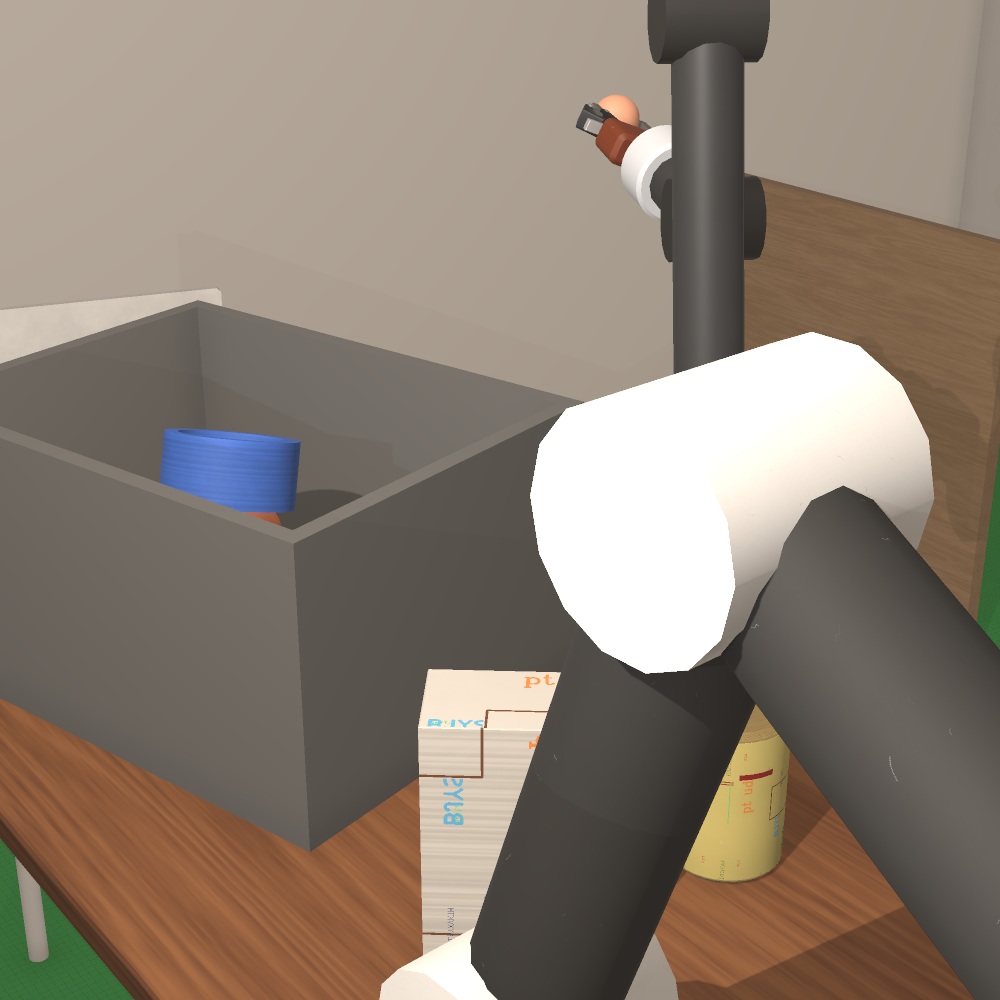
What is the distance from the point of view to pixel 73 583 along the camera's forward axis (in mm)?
1164

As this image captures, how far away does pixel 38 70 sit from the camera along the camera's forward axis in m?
3.553

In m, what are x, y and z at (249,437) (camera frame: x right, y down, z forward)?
(-0.181, -0.045, 1.227)

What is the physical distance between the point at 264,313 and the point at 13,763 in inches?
110.73

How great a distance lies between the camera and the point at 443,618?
1152 mm

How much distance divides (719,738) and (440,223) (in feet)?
11.365

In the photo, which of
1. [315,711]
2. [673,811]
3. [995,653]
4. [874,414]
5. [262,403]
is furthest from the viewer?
[262,403]

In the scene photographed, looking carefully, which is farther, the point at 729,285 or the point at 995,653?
the point at 729,285

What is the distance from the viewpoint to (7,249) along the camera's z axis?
367.2 cm

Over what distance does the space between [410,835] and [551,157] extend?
3.095 m

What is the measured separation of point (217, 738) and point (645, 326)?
3.274m

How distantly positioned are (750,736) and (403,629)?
0.791 ft

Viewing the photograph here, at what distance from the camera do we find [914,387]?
123.45 inches

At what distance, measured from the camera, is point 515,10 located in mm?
3859

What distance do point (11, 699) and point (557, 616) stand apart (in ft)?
1.346

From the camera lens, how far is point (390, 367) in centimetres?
131.4

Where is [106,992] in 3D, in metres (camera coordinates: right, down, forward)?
(-0.552, 0.691, 2.388)

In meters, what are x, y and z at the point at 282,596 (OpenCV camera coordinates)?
(-0.132, 0.058, 1.030)

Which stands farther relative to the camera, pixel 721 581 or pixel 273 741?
pixel 273 741

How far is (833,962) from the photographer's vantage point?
0.998 meters

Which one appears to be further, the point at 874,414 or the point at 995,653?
the point at 874,414

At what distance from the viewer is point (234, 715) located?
1.099 metres

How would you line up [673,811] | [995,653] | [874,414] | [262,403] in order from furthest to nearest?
1. [262,403]
2. [673,811]
3. [874,414]
4. [995,653]
